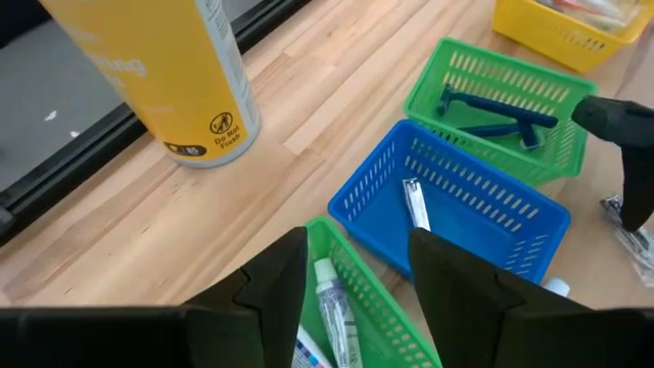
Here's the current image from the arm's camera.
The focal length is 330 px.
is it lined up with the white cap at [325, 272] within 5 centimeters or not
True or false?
false
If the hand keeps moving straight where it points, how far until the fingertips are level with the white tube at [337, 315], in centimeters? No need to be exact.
10 centimeters ahead.
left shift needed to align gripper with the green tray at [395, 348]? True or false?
false
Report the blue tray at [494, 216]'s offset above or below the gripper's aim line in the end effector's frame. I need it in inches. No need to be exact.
The up/down move of the end effector in its own frame that lines it up with the blue tray at [494, 216] is 3 inches down.
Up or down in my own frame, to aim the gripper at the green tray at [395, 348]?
Go down.
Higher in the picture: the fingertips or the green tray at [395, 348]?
The fingertips are higher in the picture.
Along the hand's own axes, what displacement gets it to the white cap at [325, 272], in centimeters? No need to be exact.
Move 1 centimeter to the left, 10 centimeters down and 13 centimeters forward.
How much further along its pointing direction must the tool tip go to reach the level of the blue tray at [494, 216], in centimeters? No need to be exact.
17 centimeters.
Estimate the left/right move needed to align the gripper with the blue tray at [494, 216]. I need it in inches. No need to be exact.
About 5 inches to the right, I think.
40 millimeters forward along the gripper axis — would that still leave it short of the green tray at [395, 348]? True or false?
true
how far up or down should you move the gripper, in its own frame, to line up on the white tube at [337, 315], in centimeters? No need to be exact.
Shift 12 centimeters down.
